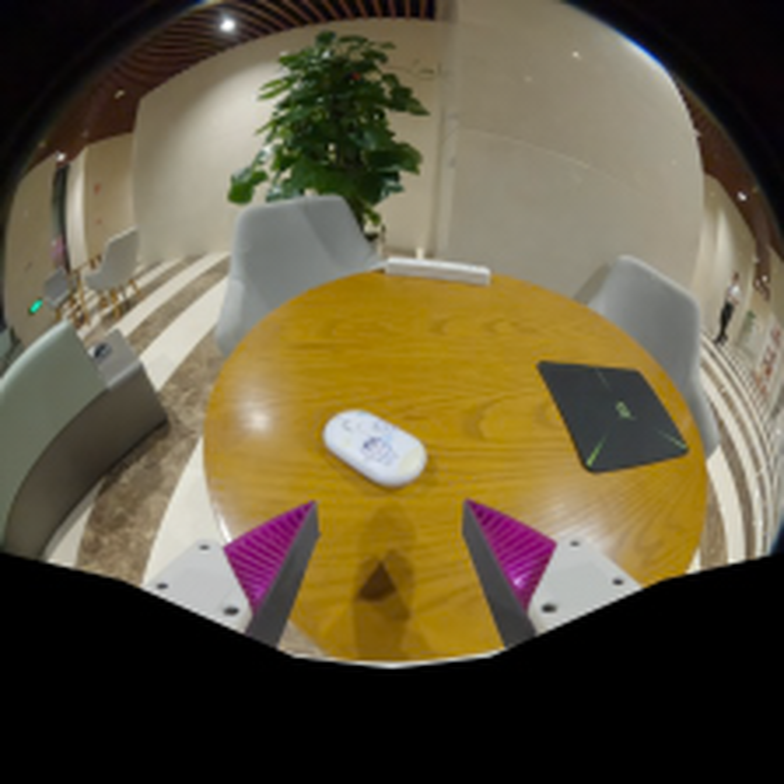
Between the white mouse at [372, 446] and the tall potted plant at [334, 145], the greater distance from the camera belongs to the tall potted plant.
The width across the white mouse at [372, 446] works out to 2.1 inches.
